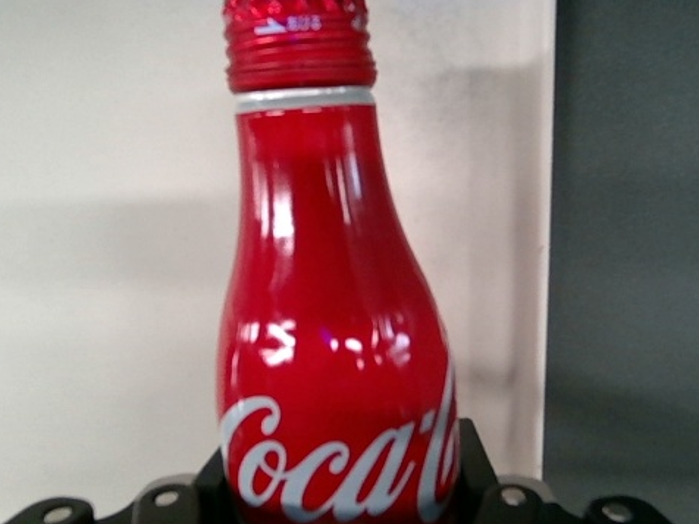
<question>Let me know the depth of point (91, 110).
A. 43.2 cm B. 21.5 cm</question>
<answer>B</answer>
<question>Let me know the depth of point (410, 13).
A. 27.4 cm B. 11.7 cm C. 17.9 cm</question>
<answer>C</answer>
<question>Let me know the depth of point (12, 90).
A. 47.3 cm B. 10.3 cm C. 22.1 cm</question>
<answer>C</answer>
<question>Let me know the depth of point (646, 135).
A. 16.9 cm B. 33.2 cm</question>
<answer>A</answer>
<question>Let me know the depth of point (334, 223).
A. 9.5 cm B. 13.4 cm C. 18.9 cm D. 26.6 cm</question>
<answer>A</answer>
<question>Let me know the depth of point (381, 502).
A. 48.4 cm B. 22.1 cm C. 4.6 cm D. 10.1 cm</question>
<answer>D</answer>
